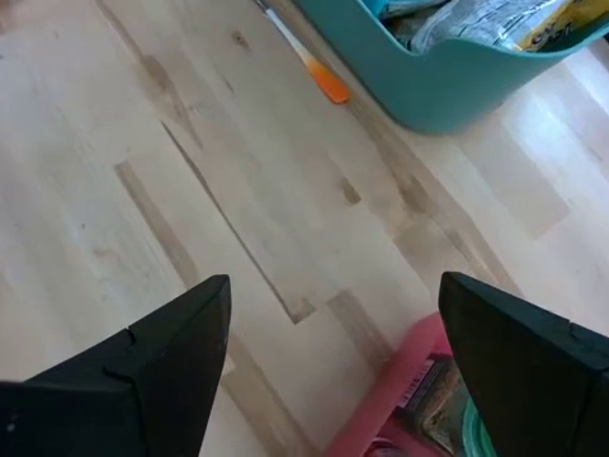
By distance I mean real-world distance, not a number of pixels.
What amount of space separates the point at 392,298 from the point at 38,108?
0.273 metres

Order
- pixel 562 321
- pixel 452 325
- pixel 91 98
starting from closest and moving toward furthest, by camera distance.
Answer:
pixel 562 321 → pixel 452 325 → pixel 91 98

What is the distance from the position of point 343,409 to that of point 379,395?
3.5 centimetres

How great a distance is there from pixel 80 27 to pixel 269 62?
5.51 inches

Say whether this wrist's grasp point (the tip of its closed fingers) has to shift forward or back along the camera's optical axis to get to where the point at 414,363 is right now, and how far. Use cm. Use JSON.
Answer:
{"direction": "forward", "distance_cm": 10.7}

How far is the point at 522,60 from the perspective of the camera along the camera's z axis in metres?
0.196

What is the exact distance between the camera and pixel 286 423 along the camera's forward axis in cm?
24.8

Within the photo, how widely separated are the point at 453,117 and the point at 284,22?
151mm

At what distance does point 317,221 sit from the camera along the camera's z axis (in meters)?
0.283

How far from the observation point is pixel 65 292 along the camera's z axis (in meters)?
0.253

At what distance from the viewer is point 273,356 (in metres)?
0.257

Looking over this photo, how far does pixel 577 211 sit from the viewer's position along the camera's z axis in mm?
308

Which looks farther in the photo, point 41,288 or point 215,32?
point 215,32

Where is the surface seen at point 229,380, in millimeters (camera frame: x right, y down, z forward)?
(-46, 92, 251)

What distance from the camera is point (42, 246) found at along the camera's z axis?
0.846 feet

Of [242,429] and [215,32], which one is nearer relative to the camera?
[242,429]

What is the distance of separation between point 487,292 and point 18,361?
26.3 cm

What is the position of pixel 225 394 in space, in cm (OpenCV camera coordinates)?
(-4.8, 10.0, 24.9)

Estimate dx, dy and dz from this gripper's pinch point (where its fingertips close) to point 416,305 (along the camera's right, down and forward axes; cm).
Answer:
(6.4, 3.3, 16.6)

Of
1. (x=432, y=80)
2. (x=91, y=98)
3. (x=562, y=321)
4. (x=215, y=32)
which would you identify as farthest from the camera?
(x=215, y=32)

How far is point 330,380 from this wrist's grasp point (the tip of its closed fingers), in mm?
167

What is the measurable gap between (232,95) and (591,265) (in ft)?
0.949

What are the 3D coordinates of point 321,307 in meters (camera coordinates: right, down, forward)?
(0.011, 0.051, 0.268)

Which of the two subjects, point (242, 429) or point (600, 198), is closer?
point (242, 429)

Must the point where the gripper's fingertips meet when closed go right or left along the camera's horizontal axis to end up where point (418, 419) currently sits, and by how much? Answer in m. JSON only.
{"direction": "right", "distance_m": 0.041}

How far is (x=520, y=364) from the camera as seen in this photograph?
0.265 feet

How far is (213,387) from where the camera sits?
0.094m
